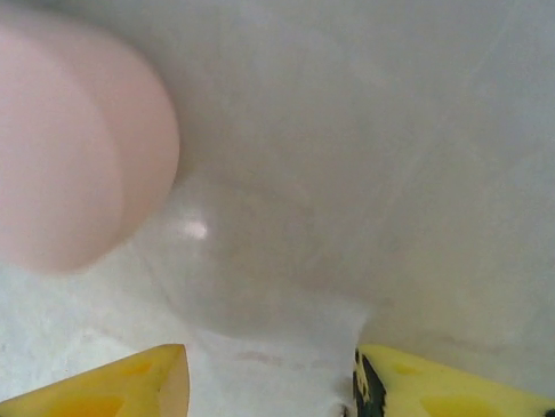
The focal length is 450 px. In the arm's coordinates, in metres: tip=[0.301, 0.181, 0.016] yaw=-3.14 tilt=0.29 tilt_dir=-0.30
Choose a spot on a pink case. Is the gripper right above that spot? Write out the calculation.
Pink case: at (18, 141)
Going straight down, the gripper lands at: (278, 347)
Offset right in the image: about -0.033 m
Offset up in the image: about 0.051 m
Image right, in the arm's axes = (cos(yaw), sin(yaw)) = (cos(-3.14), sin(-3.14)) = (-1.000, -0.002)
Image up, in the arm's axes = (-sin(yaw), cos(yaw)) = (0.002, -1.000)
Move = offset right * image right + offset up * image up = -0.033 * (-1.000, -0.002) + 0.051 * (0.002, -1.000) = (0.033, -0.051) m
Target = tip + move = (0.301, 0.181) + (0.033, -0.051) = (0.334, 0.130) m
Length of the move = sqrt(0.033^2 + (-0.051)^2) = 0.061 m
Lined up (within 0.02 m)? 0.061 >= 0.02, so no
